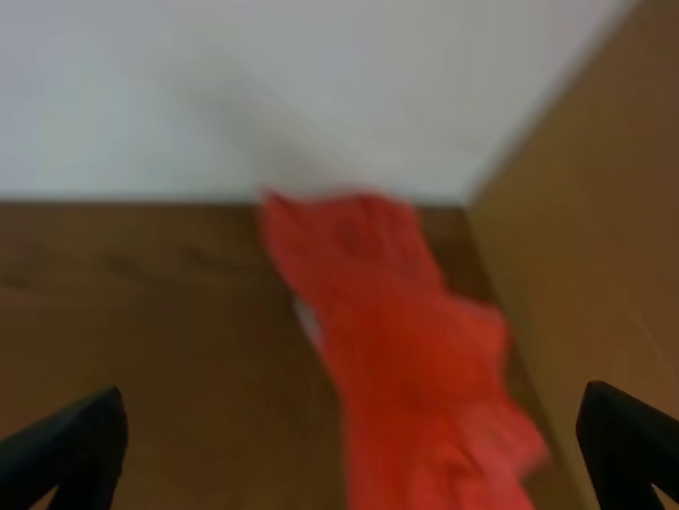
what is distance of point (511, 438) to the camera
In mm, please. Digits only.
507
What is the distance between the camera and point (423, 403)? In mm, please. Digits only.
487
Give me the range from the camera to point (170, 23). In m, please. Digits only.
0.341
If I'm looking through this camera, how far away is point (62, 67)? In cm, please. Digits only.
35.2
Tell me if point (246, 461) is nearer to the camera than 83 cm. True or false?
true
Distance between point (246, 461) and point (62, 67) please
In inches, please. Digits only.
14.1
